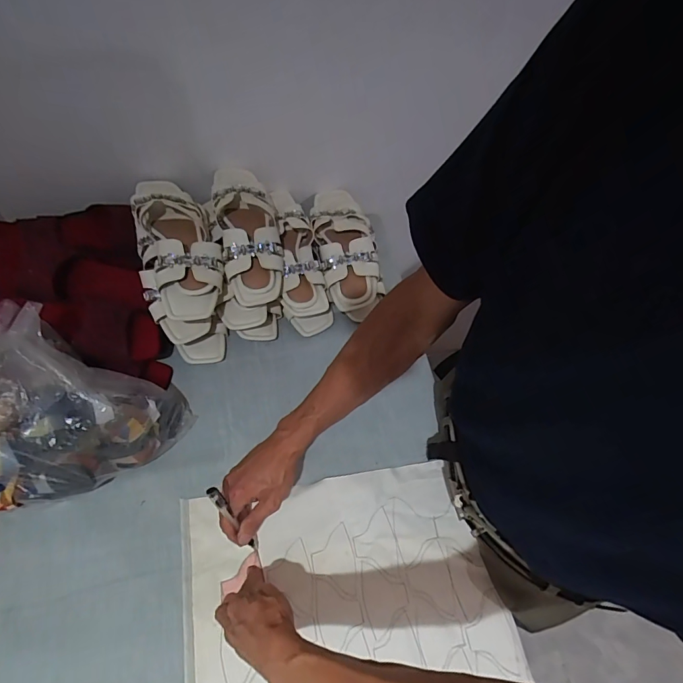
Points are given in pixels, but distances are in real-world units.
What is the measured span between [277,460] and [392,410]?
245mm

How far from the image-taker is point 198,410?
641 millimetres

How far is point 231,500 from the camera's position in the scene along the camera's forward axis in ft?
1.60

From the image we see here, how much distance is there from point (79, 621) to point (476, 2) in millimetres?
1076

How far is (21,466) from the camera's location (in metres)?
0.50

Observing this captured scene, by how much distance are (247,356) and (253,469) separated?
0.24m

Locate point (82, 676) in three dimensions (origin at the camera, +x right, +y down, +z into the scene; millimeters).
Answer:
(-322, 416, 469)

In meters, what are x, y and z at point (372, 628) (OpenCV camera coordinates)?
(0.040, 0.379, 0.526)

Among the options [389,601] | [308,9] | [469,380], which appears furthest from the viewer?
[389,601]

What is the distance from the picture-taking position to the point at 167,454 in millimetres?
605

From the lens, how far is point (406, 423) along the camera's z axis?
0.67 metres

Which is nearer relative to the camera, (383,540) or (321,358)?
(383,540)

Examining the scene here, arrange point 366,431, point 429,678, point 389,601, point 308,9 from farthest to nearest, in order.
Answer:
point 366,431
point 389,601
point 308,9
point 429,678

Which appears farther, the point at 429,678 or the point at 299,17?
the point at 299,17

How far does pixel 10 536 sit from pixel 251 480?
36.0 centimetres

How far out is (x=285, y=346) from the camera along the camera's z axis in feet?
2.37

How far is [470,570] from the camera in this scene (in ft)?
1.88

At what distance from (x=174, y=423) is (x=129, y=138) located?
17.00 inches

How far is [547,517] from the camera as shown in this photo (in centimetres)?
32.3

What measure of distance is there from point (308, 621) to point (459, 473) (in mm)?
278

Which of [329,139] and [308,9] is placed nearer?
[308,9]

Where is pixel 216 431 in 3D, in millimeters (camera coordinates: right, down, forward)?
(-198, 143, 629)

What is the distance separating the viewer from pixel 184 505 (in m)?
0.57
